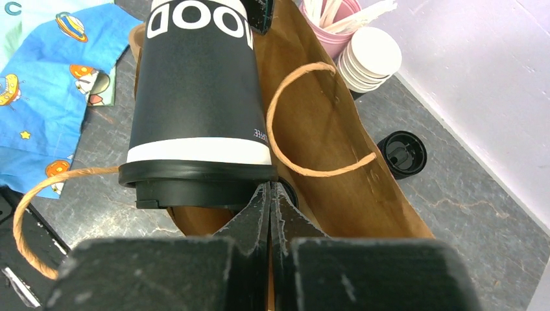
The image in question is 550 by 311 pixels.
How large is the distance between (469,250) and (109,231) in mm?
681

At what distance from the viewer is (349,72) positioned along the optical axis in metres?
0.471

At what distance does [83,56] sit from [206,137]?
502 mm

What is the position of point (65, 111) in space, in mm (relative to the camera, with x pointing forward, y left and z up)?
(449, 336, 72)

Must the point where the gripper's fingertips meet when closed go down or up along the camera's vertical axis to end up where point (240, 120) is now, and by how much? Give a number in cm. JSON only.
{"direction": "up", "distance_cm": 3.5}

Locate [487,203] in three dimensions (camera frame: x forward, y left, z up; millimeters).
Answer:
(619, -476, -104)

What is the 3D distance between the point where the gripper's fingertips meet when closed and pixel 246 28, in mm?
100

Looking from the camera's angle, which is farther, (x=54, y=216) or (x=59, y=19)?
(x=59, y=19)

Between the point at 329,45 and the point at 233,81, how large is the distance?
1.221 ft

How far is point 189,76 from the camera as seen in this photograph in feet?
0.456

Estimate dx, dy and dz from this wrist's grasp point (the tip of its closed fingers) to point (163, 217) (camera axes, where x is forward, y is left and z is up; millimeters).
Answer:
(311, 180, -84)

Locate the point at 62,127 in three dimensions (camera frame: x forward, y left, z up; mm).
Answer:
(452, 343, 47)

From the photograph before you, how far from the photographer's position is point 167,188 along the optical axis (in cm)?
13.0

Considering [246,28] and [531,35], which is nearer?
[246,28]

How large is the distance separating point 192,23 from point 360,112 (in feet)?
1.682

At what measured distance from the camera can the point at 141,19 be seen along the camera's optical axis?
21.48 inches

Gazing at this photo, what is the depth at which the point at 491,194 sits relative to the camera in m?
0.628

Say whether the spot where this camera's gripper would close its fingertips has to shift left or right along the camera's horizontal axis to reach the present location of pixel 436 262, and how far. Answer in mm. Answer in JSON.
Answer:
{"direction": "right", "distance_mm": 20}

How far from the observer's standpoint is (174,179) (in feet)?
0.415

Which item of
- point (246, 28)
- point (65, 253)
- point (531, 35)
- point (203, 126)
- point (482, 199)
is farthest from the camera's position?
point (482, 199)

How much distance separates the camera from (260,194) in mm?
123

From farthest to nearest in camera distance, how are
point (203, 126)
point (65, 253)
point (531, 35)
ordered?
point (531, 35) → point (65, 253) → point (203, 126)

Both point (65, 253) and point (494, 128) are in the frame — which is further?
point (494, 128)

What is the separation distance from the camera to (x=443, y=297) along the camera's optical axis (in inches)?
1.17

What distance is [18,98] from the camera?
0.422 meters

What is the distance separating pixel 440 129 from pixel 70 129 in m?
0.744

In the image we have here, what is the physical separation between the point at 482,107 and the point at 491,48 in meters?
0.129
